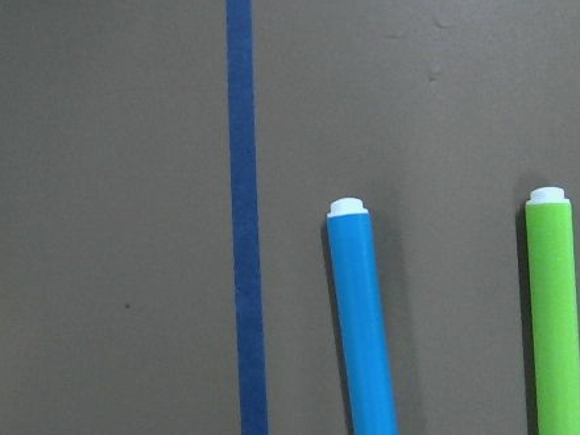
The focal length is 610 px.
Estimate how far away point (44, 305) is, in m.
0.23
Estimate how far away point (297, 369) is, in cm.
22.7
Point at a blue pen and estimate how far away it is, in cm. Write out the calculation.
Pixel: (349, 223)
Edge pixels: (346, 365), (388, 360)
Size in the image = √((388 - 346)² + (365 - 360)²) = 42 px
Real size ≈ 1.5 cm
Depth = focal length × real size / size in the image = 610 × 1.5 / 42 = 21.8 cm
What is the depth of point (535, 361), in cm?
21.9
